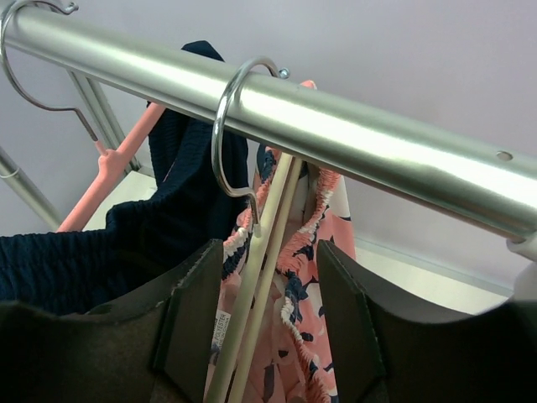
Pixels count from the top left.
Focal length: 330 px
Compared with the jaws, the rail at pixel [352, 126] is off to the right.
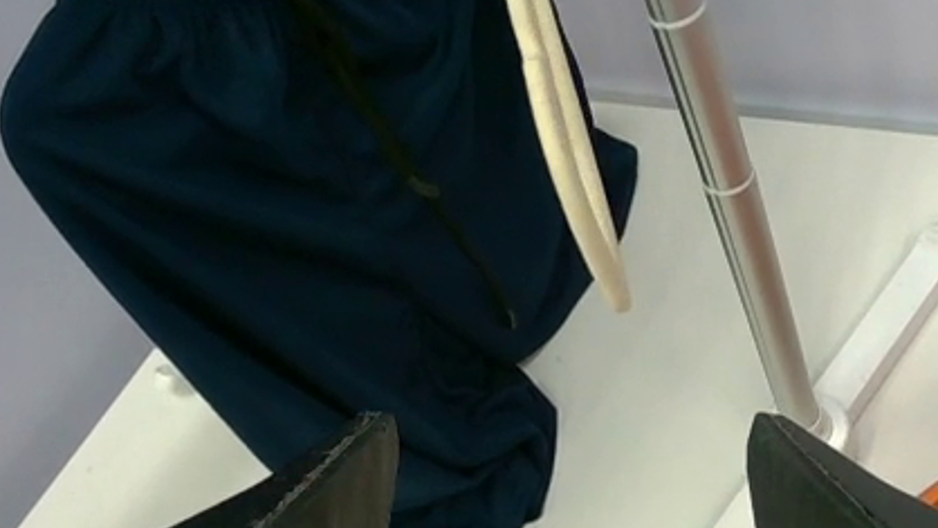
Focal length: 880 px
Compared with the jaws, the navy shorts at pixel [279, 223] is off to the left.
